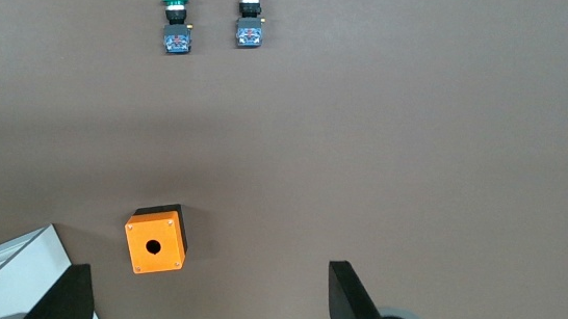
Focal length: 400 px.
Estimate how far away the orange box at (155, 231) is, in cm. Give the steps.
Physical size ≈ 9.5 cm
Endpoints: (152, 207), (160, 271)
Apparent size = √((160 − 152)² + (271 − 207)²) = 64 px
Depth = focal length × physical size ÷ apparent size = 400 × 9.5 ÷ 64 = 59.4 cm
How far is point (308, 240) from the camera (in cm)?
64.0
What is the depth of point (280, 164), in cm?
62.1
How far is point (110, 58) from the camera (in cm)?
60.3
